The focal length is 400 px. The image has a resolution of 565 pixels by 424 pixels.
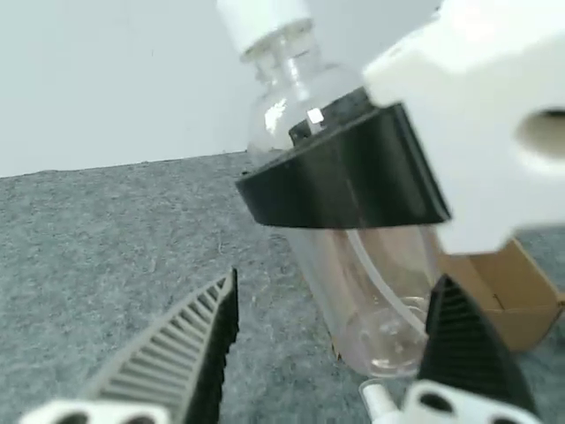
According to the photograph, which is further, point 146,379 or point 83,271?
point 83,271

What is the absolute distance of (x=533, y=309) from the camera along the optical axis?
24.4cm

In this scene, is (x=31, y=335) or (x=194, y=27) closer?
(x=31, y=335)

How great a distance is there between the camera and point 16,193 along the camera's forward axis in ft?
1.245

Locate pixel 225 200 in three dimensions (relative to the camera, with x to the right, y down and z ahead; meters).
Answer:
(-0.053, -0.014, 0.376)

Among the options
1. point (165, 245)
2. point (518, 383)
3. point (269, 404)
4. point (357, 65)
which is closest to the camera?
point (518, 383)

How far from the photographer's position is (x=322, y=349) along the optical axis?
26.4cm

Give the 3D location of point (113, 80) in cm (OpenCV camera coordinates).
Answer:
(-16.8, -13.5, 40.1)

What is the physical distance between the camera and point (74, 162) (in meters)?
0.431

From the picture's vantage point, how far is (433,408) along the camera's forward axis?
7.2cm

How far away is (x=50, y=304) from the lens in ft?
0.924

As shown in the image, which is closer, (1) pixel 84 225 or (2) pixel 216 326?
(2) pixel 216 326

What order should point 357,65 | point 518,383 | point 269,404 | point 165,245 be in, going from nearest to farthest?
point 518,383 → point 269,404 → point 165,245 → point 357,65

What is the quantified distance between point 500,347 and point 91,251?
12.10 inches

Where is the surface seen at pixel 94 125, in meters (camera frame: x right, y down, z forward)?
(-0.195, -0.093, 0.418)

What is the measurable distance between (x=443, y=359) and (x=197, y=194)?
0.322 m

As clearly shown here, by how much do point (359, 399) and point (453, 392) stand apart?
0.184 meters

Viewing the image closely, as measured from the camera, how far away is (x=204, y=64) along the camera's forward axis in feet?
1.364

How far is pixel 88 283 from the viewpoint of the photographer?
0.972ft

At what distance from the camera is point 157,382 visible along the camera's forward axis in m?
0.082

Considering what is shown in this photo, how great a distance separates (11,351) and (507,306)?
34.1 cm

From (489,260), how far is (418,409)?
0.287 meters

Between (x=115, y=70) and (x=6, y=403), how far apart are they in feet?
0.993
